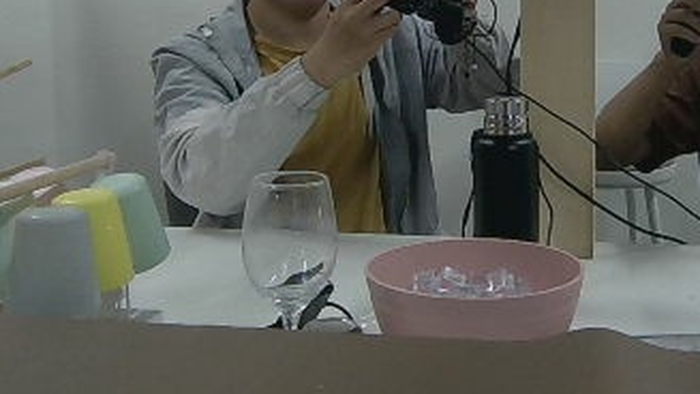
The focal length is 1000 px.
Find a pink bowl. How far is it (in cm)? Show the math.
Position in the image: (407, 313)
Edges: (369, 289), (579, 289)
Size in the image = 579 − 369 = 210 px
Physical size ≈ 17.6 cm
Depth = focal length × physical size / size in the image = 1000 × 17.6 / 210 = 83.8 cm
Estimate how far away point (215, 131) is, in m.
1.351
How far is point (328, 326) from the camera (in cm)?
85.7
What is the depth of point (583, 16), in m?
1.249
